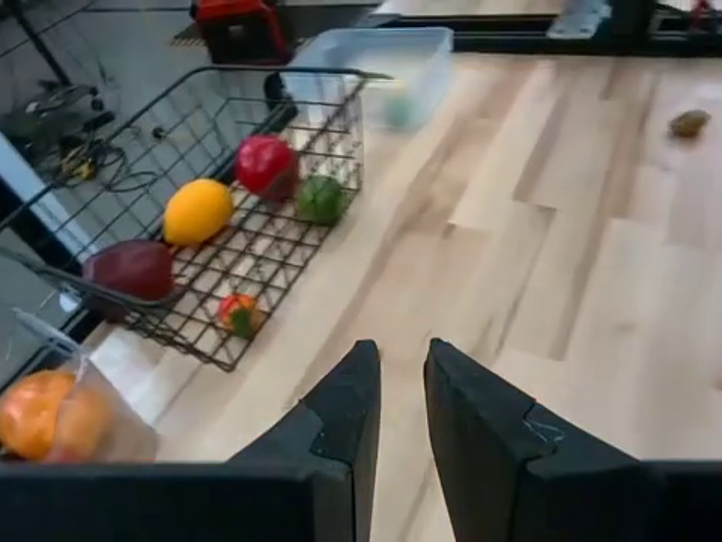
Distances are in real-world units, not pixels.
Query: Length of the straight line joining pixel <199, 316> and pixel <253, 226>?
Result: 12 cm
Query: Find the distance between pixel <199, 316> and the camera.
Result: 45 cm
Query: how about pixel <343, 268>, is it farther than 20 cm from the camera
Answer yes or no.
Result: yes
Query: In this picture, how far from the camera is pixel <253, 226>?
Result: 52 cm
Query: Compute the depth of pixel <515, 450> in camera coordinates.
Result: 6 cm
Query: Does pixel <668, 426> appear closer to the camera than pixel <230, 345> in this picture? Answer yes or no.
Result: yes
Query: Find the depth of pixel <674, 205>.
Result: 41 cm
